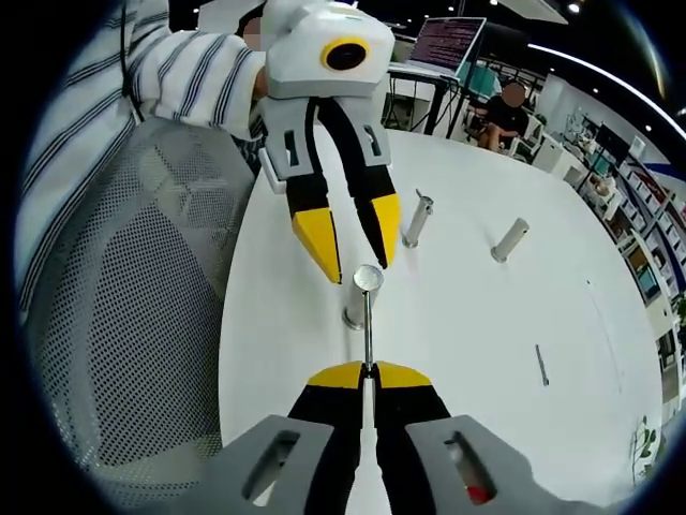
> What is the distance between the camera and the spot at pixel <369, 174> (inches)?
5.5 in, roughly.
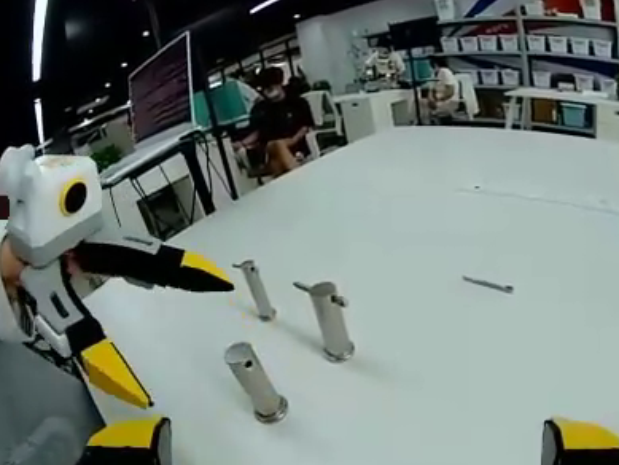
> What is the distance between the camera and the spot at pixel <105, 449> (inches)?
2.6 in, roughly.
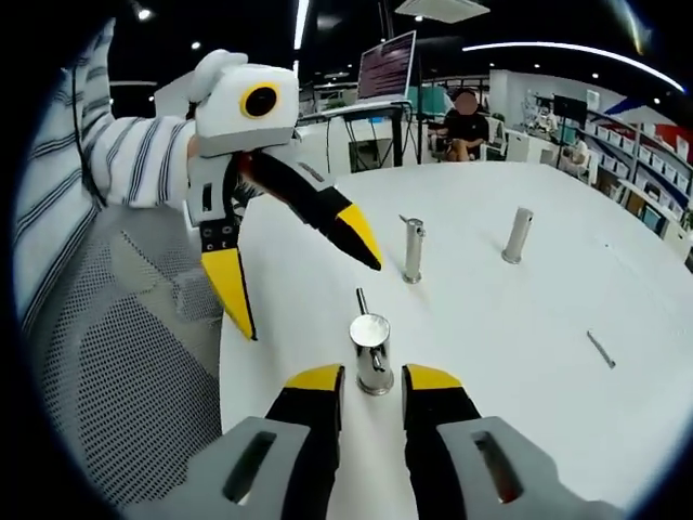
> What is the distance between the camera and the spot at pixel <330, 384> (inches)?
3.5 in, roughly.
